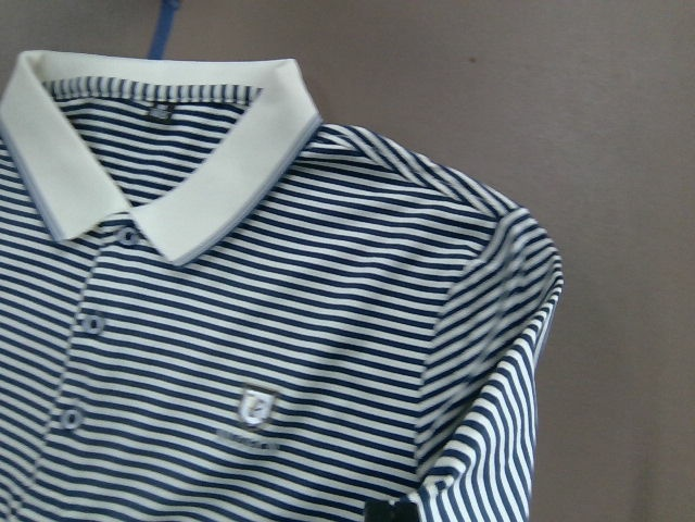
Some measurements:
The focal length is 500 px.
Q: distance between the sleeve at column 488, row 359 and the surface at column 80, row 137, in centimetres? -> 25.9
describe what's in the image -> A striped polo shirt with buttons and a small chest badge is laid out on a plain brownish surface, seen from above.
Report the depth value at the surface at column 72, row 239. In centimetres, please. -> 27.9
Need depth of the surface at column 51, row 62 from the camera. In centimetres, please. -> 29.2
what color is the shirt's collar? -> It's off-white with a bluish edge.
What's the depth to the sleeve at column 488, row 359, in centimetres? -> 23.4
